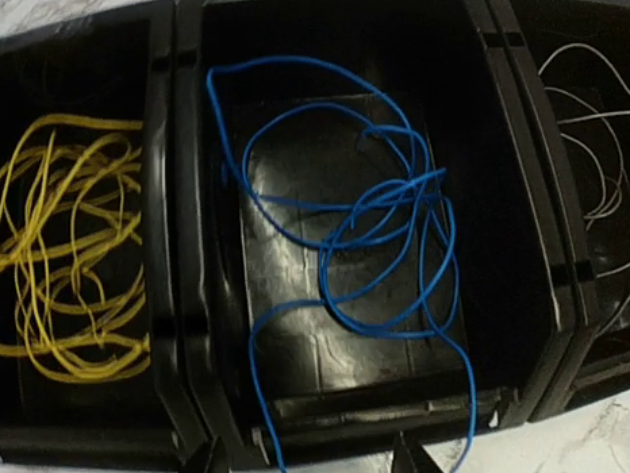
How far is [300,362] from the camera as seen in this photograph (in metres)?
0.196

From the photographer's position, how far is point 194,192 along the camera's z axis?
5.23 inches

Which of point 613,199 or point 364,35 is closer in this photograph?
point 364,35

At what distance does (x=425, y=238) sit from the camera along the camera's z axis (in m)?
0.209

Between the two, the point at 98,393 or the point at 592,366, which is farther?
the point at 98,393

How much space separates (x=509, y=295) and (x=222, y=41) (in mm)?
146

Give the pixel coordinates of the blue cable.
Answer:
[353,241]

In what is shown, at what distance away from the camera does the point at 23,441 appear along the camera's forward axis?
0.146 m

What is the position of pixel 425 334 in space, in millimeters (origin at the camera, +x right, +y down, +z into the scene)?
(50, 44, 199)

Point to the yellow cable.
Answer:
(56, 249)

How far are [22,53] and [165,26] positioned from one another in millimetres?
65

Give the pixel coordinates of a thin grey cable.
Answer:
(602, 181)

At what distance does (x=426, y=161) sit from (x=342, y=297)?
0.073 m

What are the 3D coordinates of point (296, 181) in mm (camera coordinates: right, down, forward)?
(-9, -26, 215)

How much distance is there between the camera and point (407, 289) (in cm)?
20.5

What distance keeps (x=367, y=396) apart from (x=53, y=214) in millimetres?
173

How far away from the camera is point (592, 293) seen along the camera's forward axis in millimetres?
129

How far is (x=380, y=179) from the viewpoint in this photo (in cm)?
21.8

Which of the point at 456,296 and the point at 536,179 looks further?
the point at 456,296

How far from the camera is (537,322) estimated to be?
0.139 m
